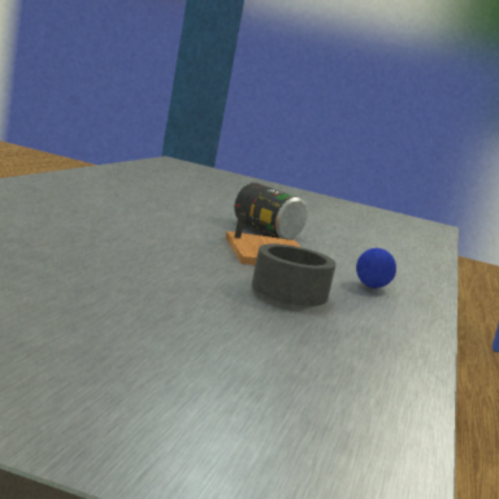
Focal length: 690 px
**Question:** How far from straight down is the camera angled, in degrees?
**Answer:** 76

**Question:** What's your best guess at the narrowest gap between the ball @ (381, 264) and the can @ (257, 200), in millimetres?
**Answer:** 184

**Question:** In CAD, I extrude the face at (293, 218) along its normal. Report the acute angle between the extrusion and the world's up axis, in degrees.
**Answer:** 90

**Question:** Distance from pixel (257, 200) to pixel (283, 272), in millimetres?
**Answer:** 347

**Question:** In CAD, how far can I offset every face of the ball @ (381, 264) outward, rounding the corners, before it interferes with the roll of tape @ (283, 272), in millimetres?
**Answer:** 76

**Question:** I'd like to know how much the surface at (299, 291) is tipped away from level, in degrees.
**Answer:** 90

